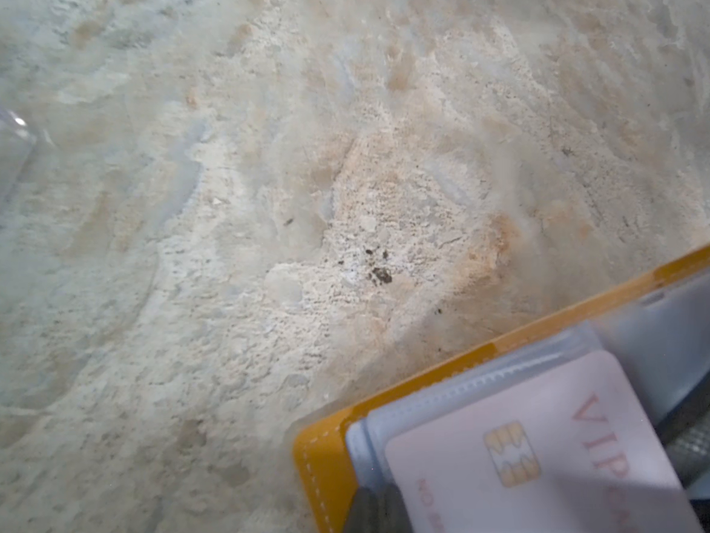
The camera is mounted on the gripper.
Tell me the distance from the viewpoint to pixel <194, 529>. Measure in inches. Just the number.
3.6
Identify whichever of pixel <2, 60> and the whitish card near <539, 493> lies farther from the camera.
pixel <2, 60>
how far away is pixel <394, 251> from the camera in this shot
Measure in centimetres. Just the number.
12.1
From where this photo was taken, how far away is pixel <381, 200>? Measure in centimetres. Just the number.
12.4
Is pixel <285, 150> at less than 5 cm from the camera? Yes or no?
no
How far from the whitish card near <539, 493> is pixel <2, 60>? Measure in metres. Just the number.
0.156
